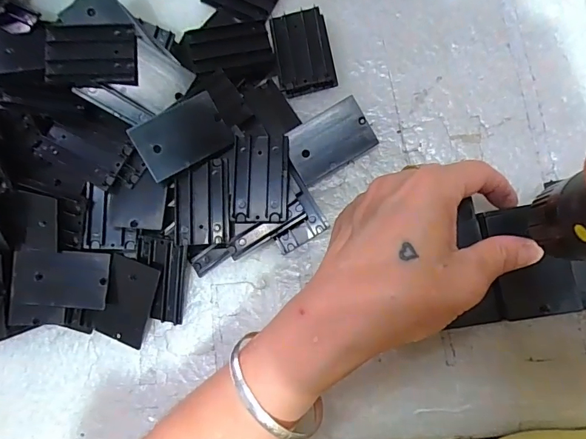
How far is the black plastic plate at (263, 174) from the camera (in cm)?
26.1
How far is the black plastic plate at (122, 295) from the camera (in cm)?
27.0
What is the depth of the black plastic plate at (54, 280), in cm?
26.5
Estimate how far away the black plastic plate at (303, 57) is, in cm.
28.0
